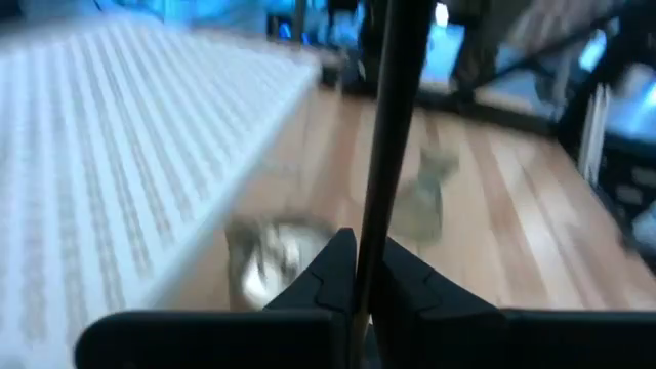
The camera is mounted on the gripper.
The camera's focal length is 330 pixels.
Need the camera-distance difference: the surface at <272, 177> minus the surface at <295, 78>.
By about 0.111 metres.
From the camera, how far is the surface at <99, 302>?
The surface at <99, 302> sits about 0.134 metres away.
Which one is deeper in the image, the surface at <24, 142> or the surface at <361, 84>?
Looks like the surface at <361, 84>.
Distance of the surface at <408, 278> from camera < 0.1 metres?
Yes
